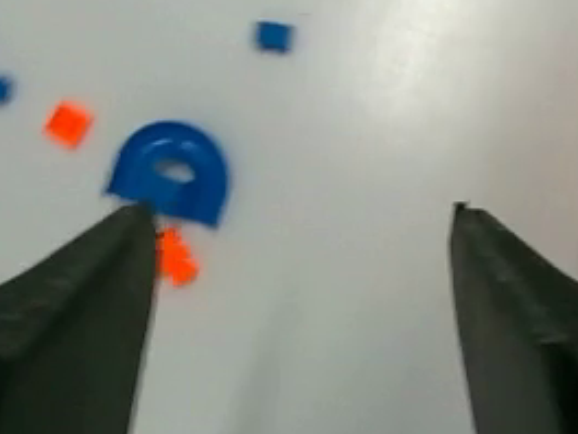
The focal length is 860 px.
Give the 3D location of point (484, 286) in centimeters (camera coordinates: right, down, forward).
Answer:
(2.5, 0.9, 11.2)

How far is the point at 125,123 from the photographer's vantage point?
1.246 ft

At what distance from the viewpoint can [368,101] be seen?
1.196ft

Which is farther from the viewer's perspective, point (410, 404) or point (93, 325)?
point (410, 404)

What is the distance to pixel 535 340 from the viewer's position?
87 mm

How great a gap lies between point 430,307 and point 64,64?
0.630ft

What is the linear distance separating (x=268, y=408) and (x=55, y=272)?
0.273m

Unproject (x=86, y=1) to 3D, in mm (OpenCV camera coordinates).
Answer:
(-90, -97, 381)

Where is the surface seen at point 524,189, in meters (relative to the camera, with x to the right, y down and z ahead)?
(0.099, -0.012, 0.357)

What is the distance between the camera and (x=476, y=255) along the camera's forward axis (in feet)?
0.392

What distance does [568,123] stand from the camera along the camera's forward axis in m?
0.353

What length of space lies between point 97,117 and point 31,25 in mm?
52

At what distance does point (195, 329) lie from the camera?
378 millimetres

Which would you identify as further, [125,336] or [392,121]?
[392,121]

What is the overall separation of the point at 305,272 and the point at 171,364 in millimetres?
70

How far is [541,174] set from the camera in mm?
355

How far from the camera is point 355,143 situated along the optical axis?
36.6cm

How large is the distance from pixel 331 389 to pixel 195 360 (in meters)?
0.059

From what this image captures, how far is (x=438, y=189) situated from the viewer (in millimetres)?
362

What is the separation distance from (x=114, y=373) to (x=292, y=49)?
259mm
